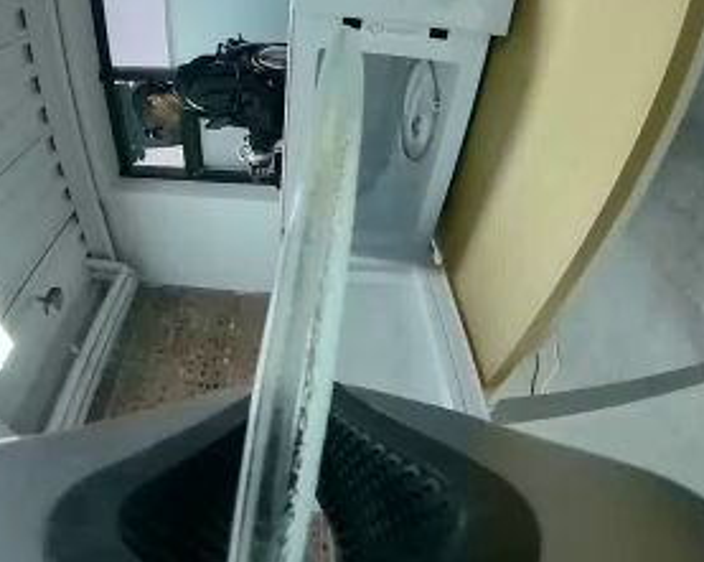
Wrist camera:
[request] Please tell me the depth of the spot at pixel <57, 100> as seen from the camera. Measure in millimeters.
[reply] It's roughly 2366 millimeters from the lens.
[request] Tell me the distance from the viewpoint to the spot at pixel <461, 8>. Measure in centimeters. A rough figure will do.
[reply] 33 centimeters, roughly.
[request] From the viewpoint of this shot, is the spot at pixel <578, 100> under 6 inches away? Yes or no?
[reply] No.
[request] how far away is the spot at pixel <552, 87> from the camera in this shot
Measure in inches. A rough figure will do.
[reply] It's about 12 inches away.
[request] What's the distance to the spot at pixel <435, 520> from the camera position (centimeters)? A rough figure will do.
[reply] It's 8 centimeters away.
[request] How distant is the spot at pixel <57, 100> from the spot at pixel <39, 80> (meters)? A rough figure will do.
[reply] Just about 0.23 meters.
